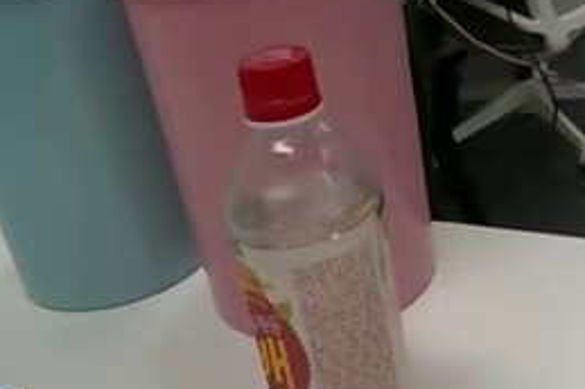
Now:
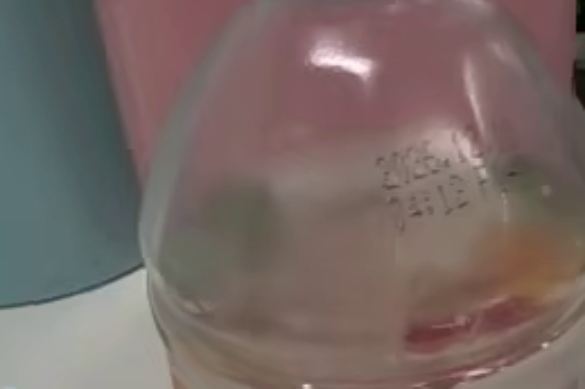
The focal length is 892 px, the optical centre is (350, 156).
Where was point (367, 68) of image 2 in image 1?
[291, 151]
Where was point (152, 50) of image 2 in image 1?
[199, 147]
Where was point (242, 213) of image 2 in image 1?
[258, 198]
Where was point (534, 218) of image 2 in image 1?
[346, 190]
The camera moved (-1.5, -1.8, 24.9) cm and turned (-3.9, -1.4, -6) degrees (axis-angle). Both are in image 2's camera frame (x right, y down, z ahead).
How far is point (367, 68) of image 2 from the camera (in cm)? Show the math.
Match in image 1: (291, 151)
Lens distortion: small
Without the rotation = (291, 151) rotated by (3.9, 1.4, 6) degrees = (317, 85)
Parallax in x = 317 - 367 = -50 px
Pixels from centre = 317 - 350 = -33 px
Depth = (focal length × move right - pixels from centre × move ahead) / parallax = (892 × (-1.5) - (-33) × 24.9) / (-50) = (-1338 - (-821.7)) / (-50) = -516.3 / (-50) = 10.3 cm
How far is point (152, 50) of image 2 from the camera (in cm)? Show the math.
Match in image 1: (199, 147)
Lens distortion: small
Without the rotation = (199, 147) rotated by (3.9, 1.4, 6) degrees = (226, 72)
Parallax in x = 226 - 152 = 74 px
Pixels from centre = 226 - 350 = -124 px
Depth = (focal length × move right - pixels from centre × move ahead) / parallax = (892 × (-1.5) - (-124) × 24.9) / 74 = (-1338 - (-3087.6)) / 74 = 1749.6 / 74 = 23.6 cm
